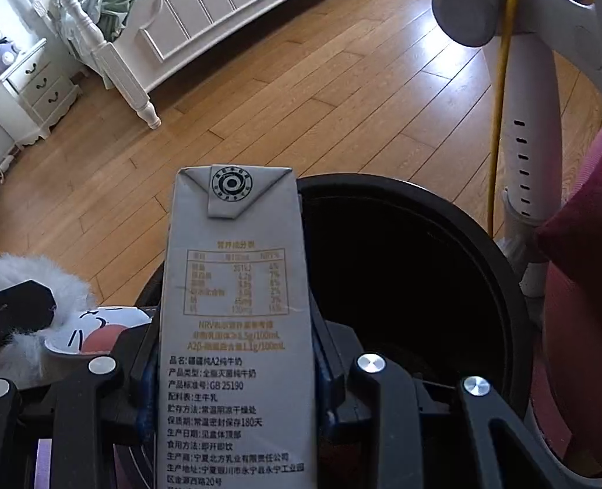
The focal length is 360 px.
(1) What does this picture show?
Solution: A gripper holds a milk carton with Chinese text over a round black bin in a room with a wooden floor and white furniture.
(2) Give me the depth of the grey milk carton at [237, 345].
Solution: 8.2 cm
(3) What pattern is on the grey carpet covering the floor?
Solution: The floor isn't covered by a grey carpet; it is made of brown wooden planks.
(4) Which has the larger distance to the camera, the point at [61, 289] or the spot at pixel [317, 143]?
Solution: the spot at pixel [317, 143]
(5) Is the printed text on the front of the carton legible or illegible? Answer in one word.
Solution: Legible
